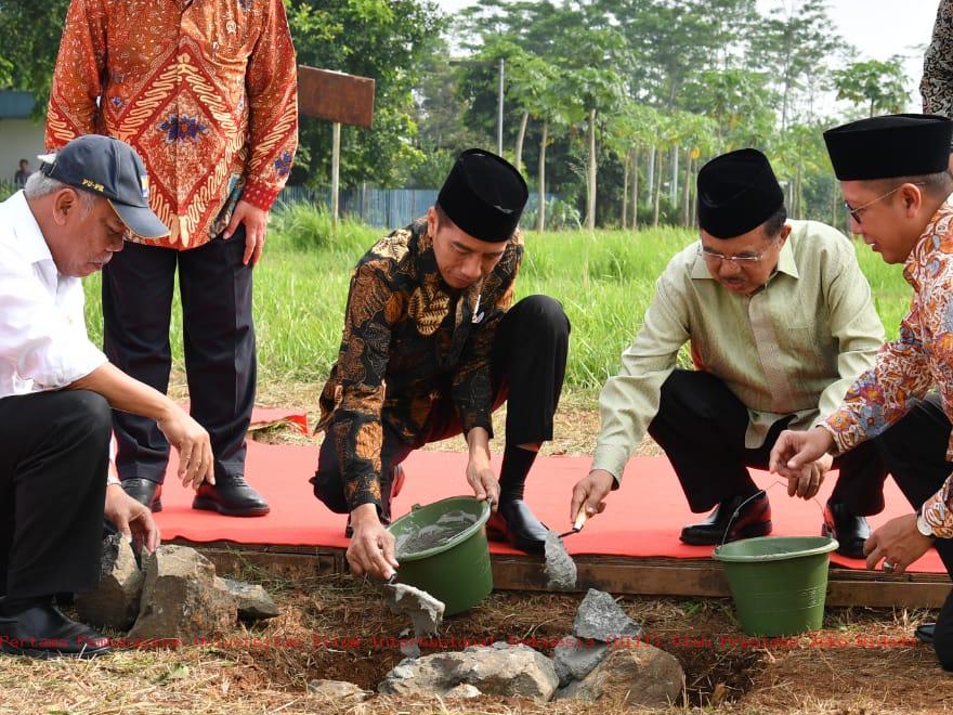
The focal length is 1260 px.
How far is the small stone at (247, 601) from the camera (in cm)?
291.0
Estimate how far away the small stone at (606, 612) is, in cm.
280.9
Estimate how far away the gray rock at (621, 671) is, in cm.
254.1
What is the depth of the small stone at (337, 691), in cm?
252.9
